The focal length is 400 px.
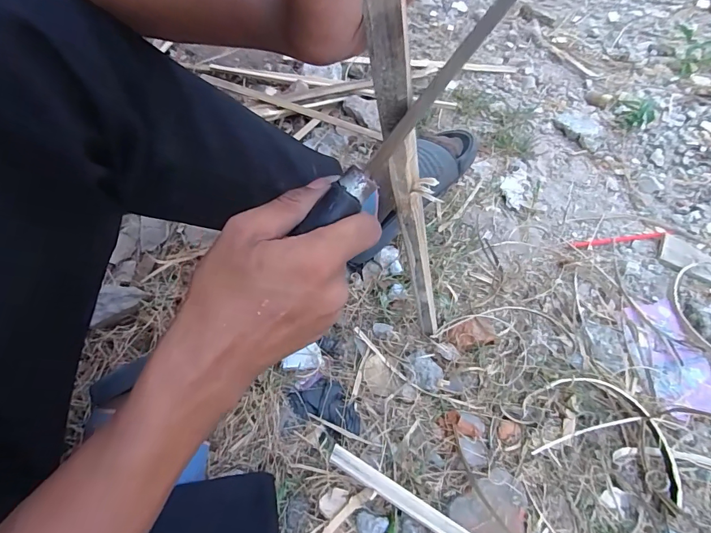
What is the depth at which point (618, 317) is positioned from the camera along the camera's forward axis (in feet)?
1.903

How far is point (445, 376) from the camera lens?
510 mm

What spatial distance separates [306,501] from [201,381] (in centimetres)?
28.0

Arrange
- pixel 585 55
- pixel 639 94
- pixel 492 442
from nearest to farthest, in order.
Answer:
pixel 492 442, pixel 639 94, pixel 585 55

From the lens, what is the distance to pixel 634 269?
64.5 centimetres

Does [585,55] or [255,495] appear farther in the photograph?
[585,55]

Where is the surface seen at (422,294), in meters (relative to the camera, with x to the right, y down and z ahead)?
(0.073, 0.031, 0.440)

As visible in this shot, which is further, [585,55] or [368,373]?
[585,55]

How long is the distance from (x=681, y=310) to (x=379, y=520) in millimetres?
539

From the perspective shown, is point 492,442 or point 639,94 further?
point 639,94

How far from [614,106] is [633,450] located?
2.267 feet

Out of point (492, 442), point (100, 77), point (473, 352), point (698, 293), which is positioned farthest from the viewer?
point (698, 293)

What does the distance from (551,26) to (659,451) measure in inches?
39.30

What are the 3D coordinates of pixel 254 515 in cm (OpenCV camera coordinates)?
(-9.7, 24.0, 38.8)

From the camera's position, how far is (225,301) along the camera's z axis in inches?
8.24

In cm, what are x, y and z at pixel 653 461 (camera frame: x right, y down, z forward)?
(35.7, 23.4, 48.6)

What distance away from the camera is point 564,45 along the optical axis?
98.6 centimetres

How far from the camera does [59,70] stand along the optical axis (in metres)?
0.221

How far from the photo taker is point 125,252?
590 millimetres

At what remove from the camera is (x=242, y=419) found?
0.472 m

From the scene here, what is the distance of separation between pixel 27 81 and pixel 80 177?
0.195 ft

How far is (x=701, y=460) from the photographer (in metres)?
0.490
